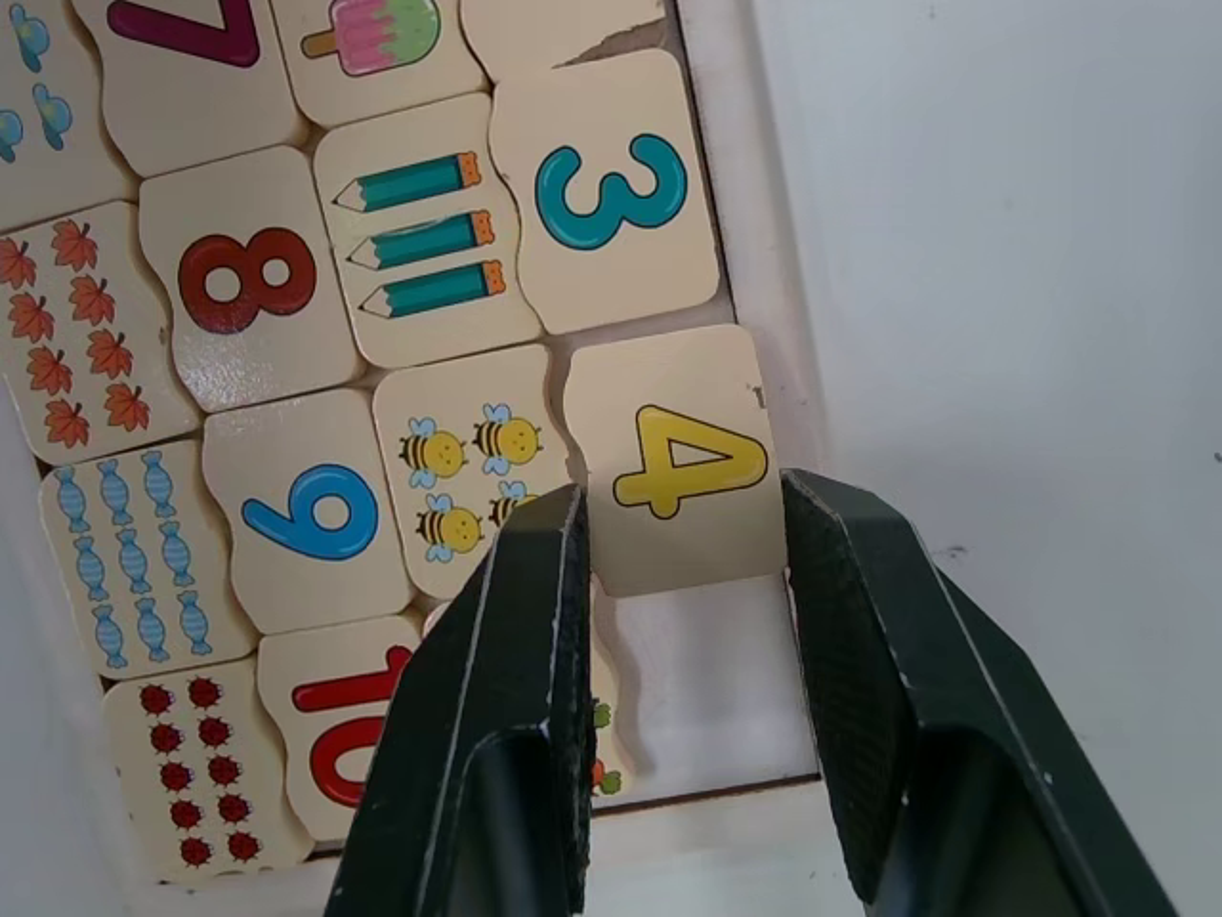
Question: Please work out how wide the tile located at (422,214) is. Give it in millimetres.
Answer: 28 millimetres wide.

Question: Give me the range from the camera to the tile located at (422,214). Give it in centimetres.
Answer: Looks like 11.0 centimetres.

